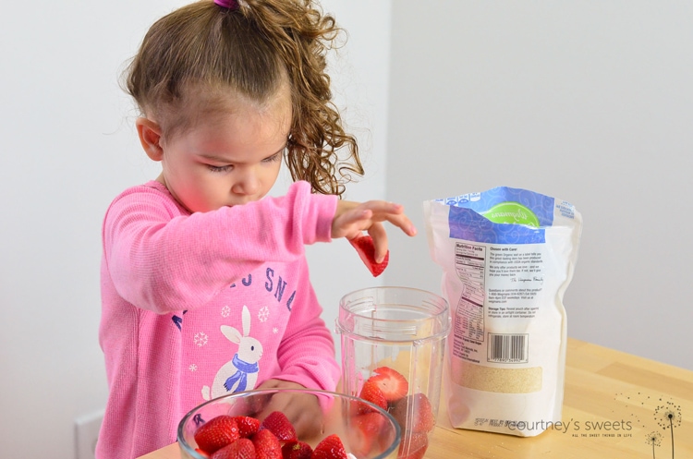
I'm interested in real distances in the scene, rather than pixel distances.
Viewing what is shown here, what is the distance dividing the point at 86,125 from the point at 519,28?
3.33 feet

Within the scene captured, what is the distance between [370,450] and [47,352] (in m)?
0.89

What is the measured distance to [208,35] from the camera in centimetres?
79

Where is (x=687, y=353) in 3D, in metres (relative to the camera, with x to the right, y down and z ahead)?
(0.73, 0.26, 1.57)

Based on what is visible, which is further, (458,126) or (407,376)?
(458,126)

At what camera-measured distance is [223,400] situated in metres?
0.60

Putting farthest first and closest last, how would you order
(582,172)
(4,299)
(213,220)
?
1. (582,172)
2. (4,299)
3. (213,220)

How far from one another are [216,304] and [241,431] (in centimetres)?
32

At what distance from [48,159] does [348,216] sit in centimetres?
82

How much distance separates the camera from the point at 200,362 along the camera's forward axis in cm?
88

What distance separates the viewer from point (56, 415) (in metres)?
1.34

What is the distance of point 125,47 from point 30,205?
1.07 ft

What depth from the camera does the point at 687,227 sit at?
153 centimetres

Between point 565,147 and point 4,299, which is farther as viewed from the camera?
point 565,147

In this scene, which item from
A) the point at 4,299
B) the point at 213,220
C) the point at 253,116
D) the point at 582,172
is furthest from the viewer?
the point at 582,172

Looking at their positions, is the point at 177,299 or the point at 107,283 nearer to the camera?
the point at 177,299

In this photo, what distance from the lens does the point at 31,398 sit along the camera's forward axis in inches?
50.7

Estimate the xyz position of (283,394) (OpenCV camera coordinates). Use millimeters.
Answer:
(-53, 139, 616)

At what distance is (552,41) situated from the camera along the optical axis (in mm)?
1676

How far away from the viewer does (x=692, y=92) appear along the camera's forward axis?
4.88ft

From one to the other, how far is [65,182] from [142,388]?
539 mm

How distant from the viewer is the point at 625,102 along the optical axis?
158 cm

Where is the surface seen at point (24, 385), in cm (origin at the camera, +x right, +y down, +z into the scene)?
(-56, 27, 127)
